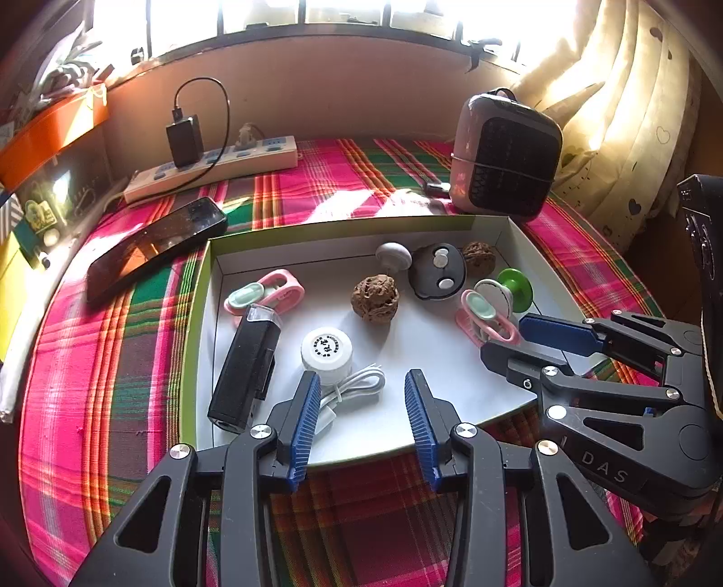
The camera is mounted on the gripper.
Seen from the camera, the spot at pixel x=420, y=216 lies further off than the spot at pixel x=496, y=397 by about 4.8 cm.
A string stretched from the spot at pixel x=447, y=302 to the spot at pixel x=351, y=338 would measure 7.3 cm.
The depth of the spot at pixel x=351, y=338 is 16.6 cm.
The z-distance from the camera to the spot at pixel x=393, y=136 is 44.4 cm.
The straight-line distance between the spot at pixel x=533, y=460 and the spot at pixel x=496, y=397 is 9.0 cm.
